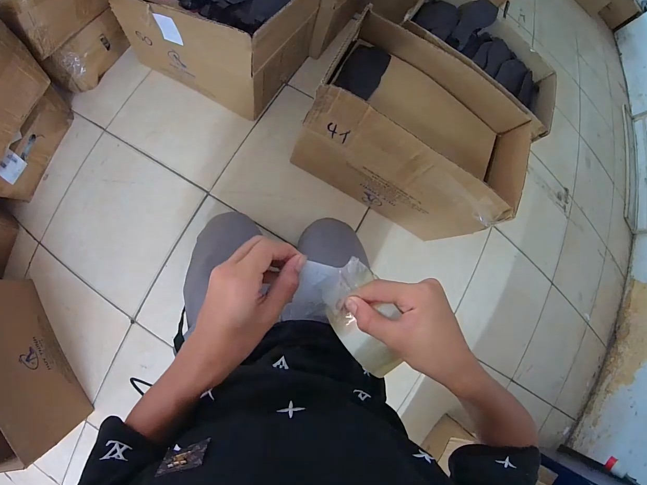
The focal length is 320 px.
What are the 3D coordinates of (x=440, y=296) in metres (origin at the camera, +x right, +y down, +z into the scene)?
(0.103, 0.047, 0.268)

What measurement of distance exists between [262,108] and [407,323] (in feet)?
2.460

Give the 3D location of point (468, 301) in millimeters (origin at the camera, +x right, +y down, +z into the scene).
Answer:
(458, 179, 922)

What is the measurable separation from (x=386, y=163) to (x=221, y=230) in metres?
0.393

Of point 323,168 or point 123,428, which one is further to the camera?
point 323,168

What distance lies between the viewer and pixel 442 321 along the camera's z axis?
0.257 metres

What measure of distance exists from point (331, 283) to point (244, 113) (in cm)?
66.7

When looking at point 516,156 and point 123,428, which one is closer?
point 123,428

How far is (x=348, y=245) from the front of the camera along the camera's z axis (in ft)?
2.450

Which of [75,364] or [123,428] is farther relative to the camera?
[75,364]

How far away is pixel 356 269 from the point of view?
0.307 metres

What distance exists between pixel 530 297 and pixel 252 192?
1.016 meters

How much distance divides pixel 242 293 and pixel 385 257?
66.4 cm

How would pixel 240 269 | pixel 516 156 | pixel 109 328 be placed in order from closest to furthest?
pixel 240 269, pixel 516 156, pixel 109 328

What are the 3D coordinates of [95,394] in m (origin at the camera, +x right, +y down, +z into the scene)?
(-0.638, 0.441, 0.669)

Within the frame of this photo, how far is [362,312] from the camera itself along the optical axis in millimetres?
278

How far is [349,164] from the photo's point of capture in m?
0.674

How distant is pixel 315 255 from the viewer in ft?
2.365

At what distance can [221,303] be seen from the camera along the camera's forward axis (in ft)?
0.822

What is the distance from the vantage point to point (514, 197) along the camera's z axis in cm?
55.4

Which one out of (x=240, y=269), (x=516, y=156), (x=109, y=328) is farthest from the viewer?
(x=109, y=328)

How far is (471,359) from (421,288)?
8.4 centimetres

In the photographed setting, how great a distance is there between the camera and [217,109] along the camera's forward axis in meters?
0.804
